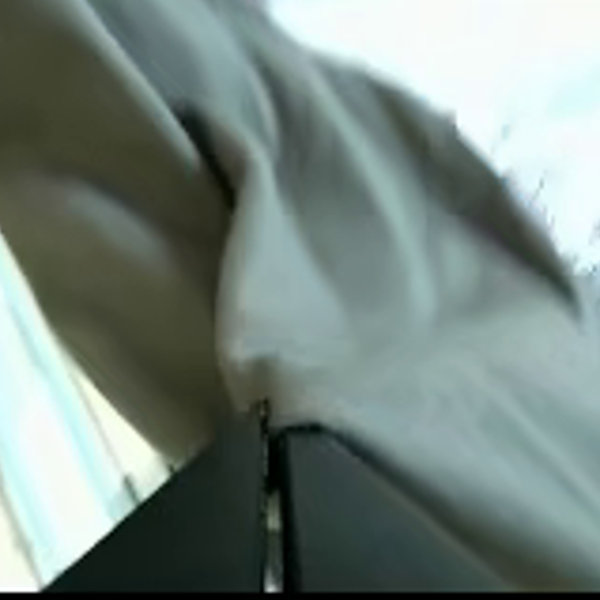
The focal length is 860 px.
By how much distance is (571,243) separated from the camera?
23.17 inches

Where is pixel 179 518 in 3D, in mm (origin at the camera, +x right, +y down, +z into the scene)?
(-16, 29, 113)

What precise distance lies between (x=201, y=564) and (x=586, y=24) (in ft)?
1.984

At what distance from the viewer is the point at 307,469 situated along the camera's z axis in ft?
0.431

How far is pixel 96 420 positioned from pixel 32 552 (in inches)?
4.41

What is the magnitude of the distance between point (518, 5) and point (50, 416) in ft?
1.546

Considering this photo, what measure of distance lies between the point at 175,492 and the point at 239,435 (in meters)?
0.026

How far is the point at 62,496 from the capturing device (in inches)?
25.87

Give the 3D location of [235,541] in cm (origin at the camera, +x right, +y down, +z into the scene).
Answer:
(-0.8, 3.1, 10.9)

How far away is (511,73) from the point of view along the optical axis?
0.635m

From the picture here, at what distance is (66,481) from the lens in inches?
25.96

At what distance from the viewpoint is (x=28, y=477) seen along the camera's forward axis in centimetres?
67.0

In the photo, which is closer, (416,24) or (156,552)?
(156,552)

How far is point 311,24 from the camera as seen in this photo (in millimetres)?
704

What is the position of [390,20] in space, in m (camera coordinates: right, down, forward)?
(0.070, -0.216, 0.681)

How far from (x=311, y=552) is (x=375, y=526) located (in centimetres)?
1.1

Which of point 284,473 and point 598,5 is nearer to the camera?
point 284,473

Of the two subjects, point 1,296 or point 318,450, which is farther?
point 1,296

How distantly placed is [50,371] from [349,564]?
0.624 m

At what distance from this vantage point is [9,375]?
2.300 feet

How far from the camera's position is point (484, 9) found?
2.146 feet
